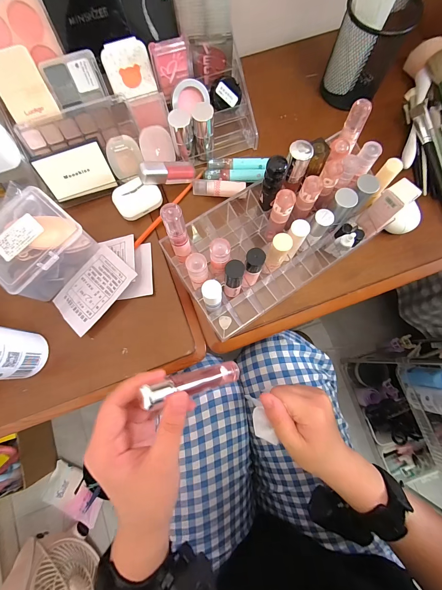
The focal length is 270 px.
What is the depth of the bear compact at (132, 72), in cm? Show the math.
Endpoints: (120, 39), (136, 97)
Physical size ≈ 7.0 cm
Size in pixels = √((136 - 120)² + (97 - 39)²) = 60 px
Distance from the camera = focal length · physical size / size in pixels = 270 · 7.0 / 60 = 31.5 cm
